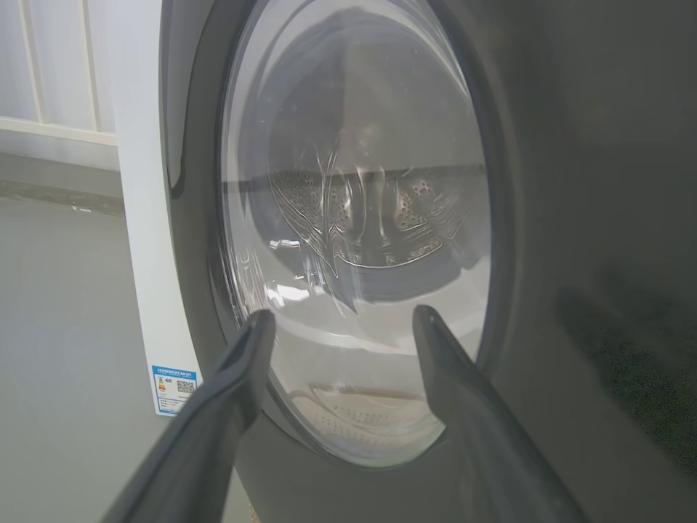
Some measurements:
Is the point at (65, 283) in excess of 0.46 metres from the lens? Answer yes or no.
Yes
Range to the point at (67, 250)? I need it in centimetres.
About 95 centimetres
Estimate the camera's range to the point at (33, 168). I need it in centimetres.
About 110 centimetres
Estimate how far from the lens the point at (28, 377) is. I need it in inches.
About 24 inches
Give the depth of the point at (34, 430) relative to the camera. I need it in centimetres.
About 54 centimetres
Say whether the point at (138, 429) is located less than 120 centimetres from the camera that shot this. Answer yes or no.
Yes
